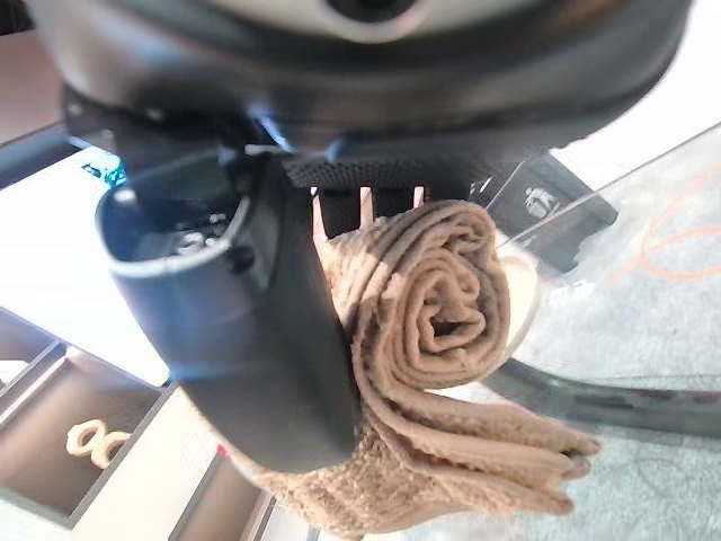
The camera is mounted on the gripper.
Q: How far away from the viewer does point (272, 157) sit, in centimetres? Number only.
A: 6.0
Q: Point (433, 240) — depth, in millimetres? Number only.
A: 88
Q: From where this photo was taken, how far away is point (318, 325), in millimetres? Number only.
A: 72
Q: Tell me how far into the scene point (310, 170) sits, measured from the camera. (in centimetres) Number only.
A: 6.5
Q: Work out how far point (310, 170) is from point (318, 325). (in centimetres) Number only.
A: 3.1
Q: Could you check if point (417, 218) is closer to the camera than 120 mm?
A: Yes.
